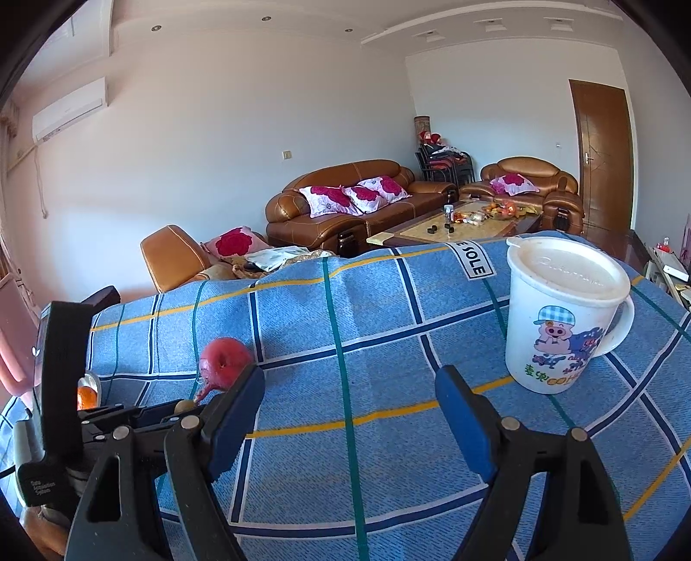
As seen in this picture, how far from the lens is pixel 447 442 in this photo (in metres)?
0.147

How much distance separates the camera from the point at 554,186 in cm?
221.3

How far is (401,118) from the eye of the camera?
3.359 metres

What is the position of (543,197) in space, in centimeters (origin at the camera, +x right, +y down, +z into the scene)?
(224.6, -115.3, 229.5)

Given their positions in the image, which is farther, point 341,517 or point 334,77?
point 334,77

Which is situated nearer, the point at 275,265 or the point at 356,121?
the point at 275,265

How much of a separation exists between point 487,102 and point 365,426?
429.1 cm

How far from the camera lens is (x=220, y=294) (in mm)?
271

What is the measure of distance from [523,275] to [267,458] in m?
0.208

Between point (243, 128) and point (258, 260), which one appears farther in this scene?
point (243, 128)

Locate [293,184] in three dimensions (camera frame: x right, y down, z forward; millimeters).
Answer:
(-566, -1152, 2500)

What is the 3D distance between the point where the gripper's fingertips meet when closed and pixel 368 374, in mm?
94

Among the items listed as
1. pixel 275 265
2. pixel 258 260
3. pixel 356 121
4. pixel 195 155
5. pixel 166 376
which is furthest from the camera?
pixel 356 121

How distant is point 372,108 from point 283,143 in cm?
154.6

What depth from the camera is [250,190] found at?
233.2cm

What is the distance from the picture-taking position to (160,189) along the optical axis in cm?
175.2

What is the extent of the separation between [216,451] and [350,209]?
2.370 metres

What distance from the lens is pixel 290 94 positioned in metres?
2.240

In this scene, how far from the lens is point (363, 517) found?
11.2cm

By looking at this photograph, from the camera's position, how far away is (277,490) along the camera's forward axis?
133 mm

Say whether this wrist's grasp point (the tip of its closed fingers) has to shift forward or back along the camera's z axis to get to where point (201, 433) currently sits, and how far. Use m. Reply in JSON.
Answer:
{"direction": "back", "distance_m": 0.062}

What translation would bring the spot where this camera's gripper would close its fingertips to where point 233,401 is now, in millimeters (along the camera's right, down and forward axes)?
(-43, 1, -44)

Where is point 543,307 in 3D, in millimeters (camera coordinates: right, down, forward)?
(117, 6, 128)

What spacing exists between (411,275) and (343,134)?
325.1cm

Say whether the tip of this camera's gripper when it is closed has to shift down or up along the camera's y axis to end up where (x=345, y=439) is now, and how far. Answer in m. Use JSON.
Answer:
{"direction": "down", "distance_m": 0.062}

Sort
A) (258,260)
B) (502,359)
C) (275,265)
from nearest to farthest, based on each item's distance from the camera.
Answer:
(502,359)
(275,265)
(258,260)

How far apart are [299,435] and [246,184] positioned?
261.3 cm
